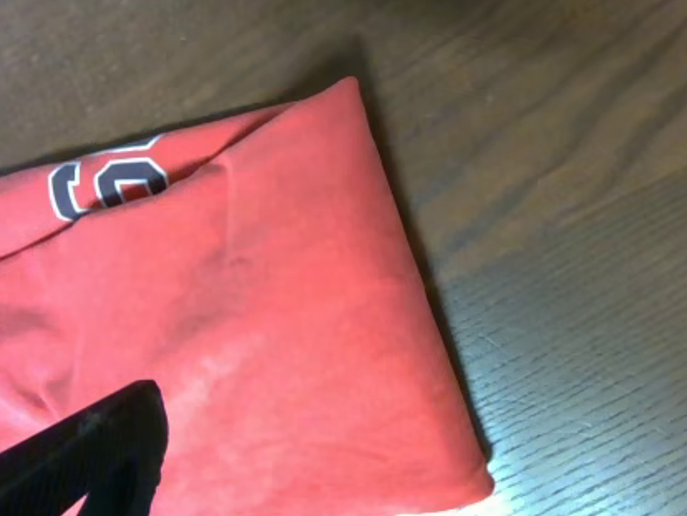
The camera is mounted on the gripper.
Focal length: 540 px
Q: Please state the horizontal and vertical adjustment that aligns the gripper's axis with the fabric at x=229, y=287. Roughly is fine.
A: Move 7 cm left and 3 cm down.
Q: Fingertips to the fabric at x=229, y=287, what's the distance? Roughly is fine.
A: 13 cm, roughly.
